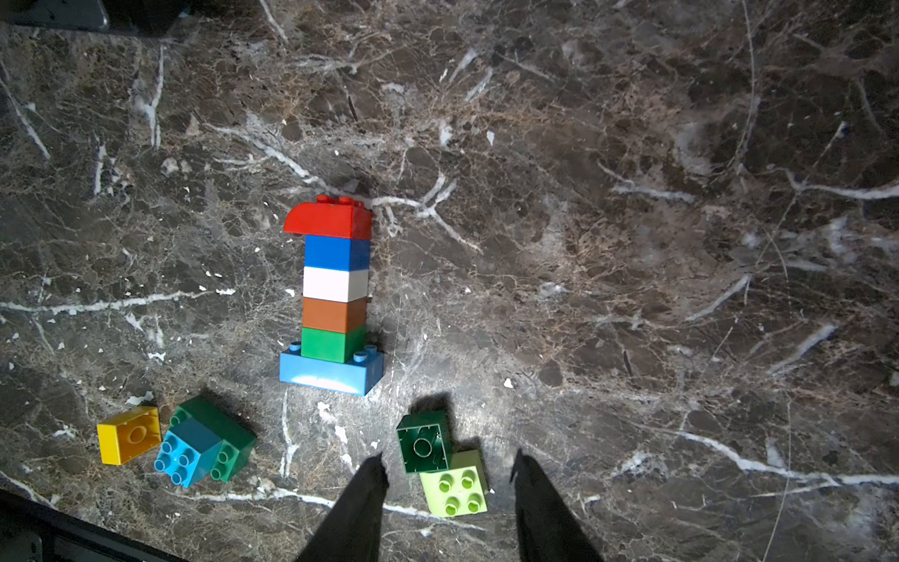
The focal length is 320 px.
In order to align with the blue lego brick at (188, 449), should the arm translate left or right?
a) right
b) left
b
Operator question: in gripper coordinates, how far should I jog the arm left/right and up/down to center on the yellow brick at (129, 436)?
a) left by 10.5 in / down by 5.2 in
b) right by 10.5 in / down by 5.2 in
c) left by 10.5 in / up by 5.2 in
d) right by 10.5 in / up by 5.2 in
a
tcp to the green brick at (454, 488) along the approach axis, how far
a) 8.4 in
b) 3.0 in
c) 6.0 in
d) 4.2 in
b
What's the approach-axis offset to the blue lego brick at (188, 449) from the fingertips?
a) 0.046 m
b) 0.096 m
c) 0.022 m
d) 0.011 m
b
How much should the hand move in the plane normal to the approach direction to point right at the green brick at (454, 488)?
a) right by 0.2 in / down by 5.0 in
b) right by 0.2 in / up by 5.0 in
a
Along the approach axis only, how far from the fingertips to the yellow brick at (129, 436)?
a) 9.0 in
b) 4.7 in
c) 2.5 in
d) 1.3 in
b
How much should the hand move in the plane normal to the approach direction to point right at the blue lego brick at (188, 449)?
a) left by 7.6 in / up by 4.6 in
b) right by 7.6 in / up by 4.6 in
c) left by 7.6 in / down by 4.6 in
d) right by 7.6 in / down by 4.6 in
c
